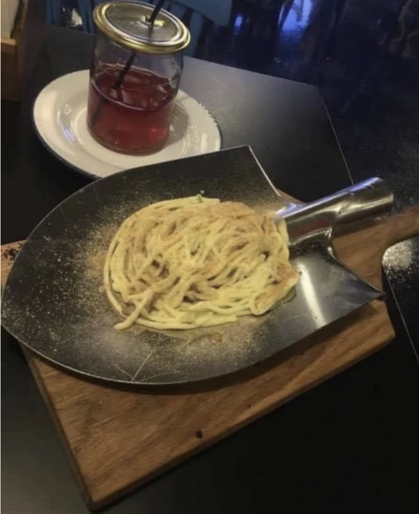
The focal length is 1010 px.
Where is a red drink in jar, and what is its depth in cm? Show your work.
Pixel: (130, 109)
Opposite edges: (90, 83), (168, 134)
Span in pixels = sqrt((168 - 90)^2 + (134 - 83)^2) = 93 px
Physical span: about 8.7 cm
Depth = focal length * physical span / span in pixels = 1010 * 8.7 / 93 = 94.5 cm
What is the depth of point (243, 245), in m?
0.873
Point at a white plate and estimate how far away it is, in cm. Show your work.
Pixel: (100, 159)
Opposite edges: (33, 117), (219, 142)
Span in pixels = sqrt((219 - 33)^2 + (142 - 117)^2) = 188 px
Physical span: about 18.1 cm
Depth = focal length * physical span / span in pixels = 1010 * 18.1 / 188 = 97.2 cm
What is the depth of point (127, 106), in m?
0.942
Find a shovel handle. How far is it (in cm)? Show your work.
Pixel: (338, 208)
Opposite edges: (287, 224), (391, 192)
Span in pixels = sqrt((391 - 287)^2 + (224 - 192)^2) = 109 px
Physical span: about 9.9 cm
Depth = focal length * physical span / span in pixels = 1010 * 9.9 / 109 = 91.7 cm
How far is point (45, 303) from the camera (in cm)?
78.3
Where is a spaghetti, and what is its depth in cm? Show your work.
Pixel: (196, 264)
Opposite edges: (103, 275), (288, 254)
Span in pixels = sqrt((288 - 103)^2 + (275 - 254)^2) = 186 px
Physical span: about 15.6 cm
Depth = focal length * physical span / span in pixels = 1010 * 15.6 / 186 = 84.7 cm
